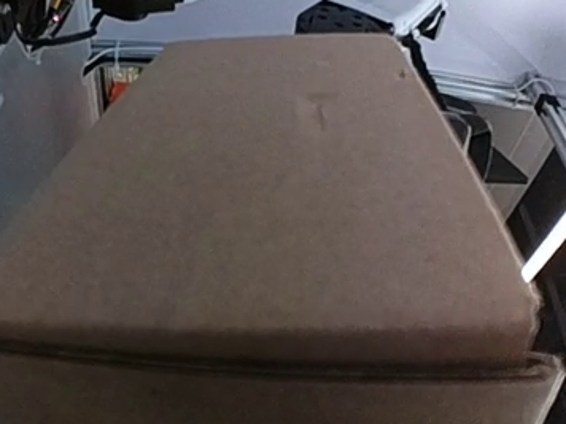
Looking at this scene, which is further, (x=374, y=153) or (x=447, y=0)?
(x=447, y=0)

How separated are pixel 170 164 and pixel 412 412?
0.142 ft

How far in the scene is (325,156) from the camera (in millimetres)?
71

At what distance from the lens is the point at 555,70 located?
83.0 cm

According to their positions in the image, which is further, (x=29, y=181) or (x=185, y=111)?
(x=29, y=181)

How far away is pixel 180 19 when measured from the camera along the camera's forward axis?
2.416 ft

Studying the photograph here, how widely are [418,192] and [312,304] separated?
23mm

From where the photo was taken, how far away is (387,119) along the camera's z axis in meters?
0.081

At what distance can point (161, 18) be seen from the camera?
0.733m

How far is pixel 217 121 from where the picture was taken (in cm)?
8.1

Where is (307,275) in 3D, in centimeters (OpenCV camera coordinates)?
(0.2, 0.6, 5.0)

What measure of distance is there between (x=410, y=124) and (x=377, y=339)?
0.044 metres

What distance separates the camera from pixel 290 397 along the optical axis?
0.046 meters

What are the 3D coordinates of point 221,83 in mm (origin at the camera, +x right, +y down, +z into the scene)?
(-11, -23, 95)

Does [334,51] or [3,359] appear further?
[334,51]

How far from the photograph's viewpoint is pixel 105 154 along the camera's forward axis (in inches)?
2.93

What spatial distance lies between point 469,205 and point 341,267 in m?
0.019

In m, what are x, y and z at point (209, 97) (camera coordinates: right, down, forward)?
(-0.012, -0.019, 0.090)

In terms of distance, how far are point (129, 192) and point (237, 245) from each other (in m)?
0.019

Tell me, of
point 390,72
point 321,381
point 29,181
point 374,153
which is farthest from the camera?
point 29,181

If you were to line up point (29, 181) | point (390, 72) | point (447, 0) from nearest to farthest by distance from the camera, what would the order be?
point (390, 72) → point (29, 181) → point (447, 0)

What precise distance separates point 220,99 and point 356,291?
5.1 cm

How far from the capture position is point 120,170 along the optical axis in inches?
2.76
